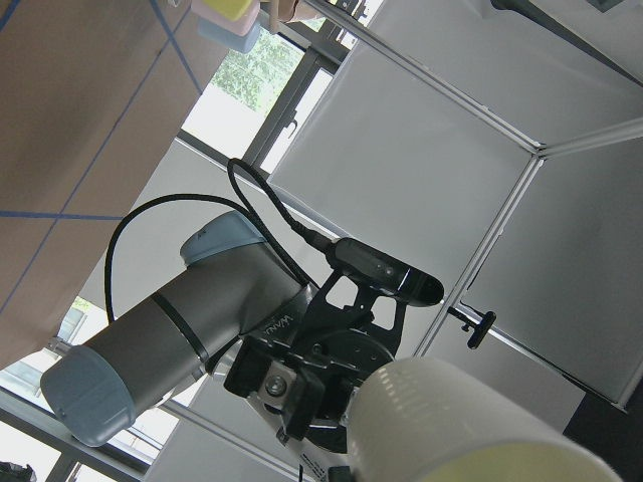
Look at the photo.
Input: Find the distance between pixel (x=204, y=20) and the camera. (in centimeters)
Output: Approximately 70.7 cm.
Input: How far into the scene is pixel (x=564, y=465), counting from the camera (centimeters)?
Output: It's 13.4 cm away.
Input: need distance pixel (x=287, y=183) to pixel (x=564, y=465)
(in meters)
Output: roughly 2.461 m
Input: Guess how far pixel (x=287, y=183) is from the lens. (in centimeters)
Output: Around 255.0 cm.
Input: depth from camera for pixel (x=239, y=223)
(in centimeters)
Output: The camera is 47.4 cm from pixel (x=239, y=223).
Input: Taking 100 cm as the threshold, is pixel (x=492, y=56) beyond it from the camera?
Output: Yes
